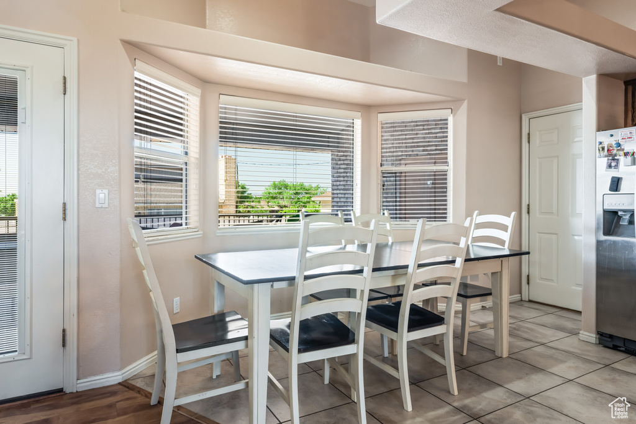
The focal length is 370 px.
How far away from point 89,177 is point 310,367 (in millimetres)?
1888

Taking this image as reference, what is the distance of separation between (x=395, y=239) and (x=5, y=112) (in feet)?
11.1

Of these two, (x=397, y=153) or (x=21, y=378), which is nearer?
(x=21, y=378)

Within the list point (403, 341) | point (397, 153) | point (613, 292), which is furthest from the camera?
point (397, 153)

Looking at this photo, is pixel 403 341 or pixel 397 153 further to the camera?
pixel 397 153

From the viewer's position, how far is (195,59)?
267cm

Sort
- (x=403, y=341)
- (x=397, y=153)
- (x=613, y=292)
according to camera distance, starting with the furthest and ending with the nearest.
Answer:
(x=397, y=153) → (x=613, y=292) → (x=403, y=341)

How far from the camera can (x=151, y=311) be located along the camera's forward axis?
8.56 ft

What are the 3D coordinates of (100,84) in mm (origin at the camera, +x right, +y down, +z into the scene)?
(-1339, -783, 2254)

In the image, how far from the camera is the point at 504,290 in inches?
108

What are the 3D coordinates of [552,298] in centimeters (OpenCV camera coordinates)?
(259, 95, 405)

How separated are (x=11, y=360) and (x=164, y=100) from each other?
1.93 metres

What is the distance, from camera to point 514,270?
14.0 ft

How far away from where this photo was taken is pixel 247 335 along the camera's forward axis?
186 cm

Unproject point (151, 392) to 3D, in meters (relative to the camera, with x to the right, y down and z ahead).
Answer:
(-1.01, 1.09, 2.22)

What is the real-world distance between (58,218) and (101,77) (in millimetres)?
894

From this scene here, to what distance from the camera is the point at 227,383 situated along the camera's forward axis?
229 cm

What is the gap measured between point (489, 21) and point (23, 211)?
2981mm

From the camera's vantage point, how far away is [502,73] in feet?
13.5

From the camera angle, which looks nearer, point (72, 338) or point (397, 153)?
point (72, 338)

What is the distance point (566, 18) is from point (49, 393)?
399cm

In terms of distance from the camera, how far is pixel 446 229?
2064 millimetres

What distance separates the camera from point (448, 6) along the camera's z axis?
208 cm
